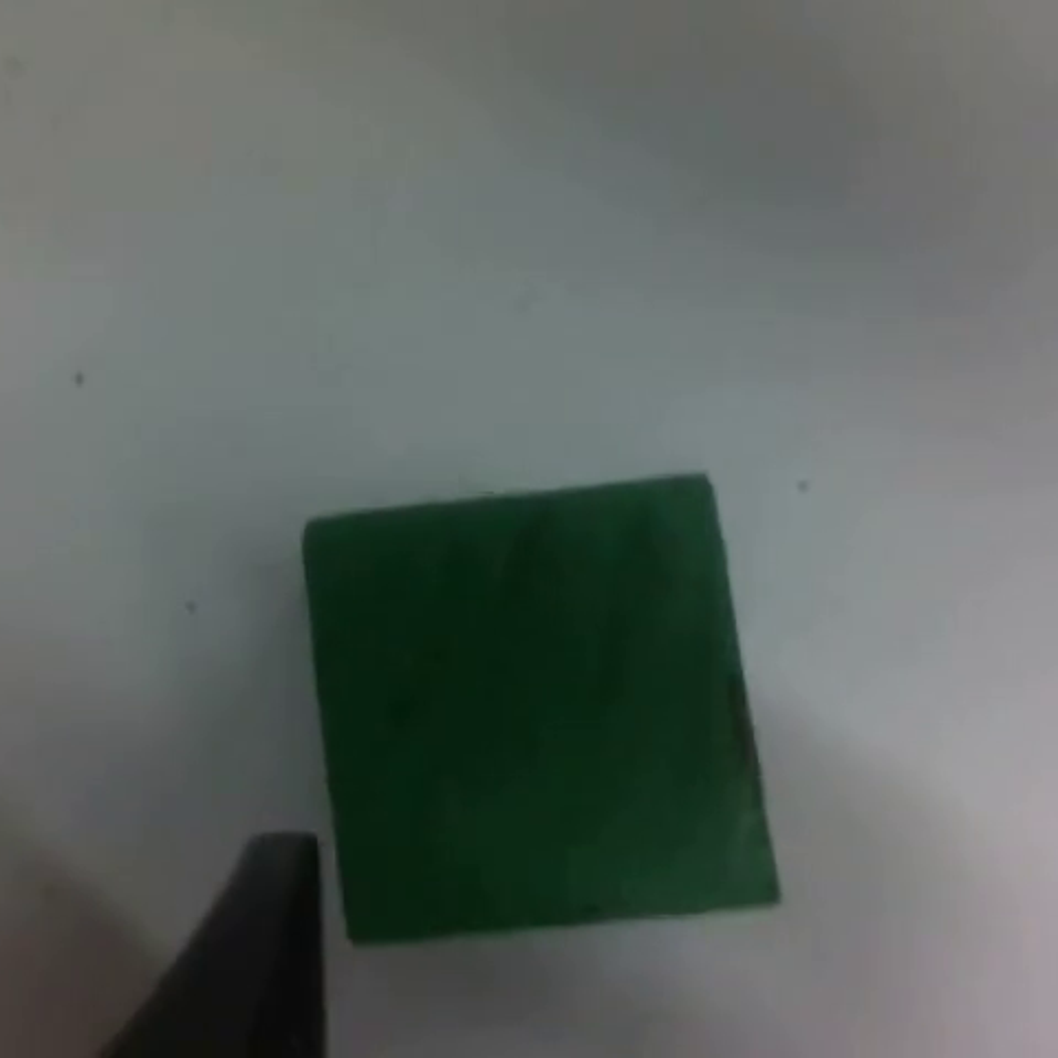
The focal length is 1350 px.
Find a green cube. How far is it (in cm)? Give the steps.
Location: (536, 706)
Endpoints: (514, 497), (564, 924)
Apparent size = sqrt((564 - 514)**2 + (924 - 497)**2) = 430 px
Physical size ~ 4.8 cm
Distance from the camera = focal length * physical size / apparent size = 1350 * 4.8 / 430 = 15.1 cm
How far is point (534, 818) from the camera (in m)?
0.15
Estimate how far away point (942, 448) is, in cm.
20.3
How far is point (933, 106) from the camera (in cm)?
21.0
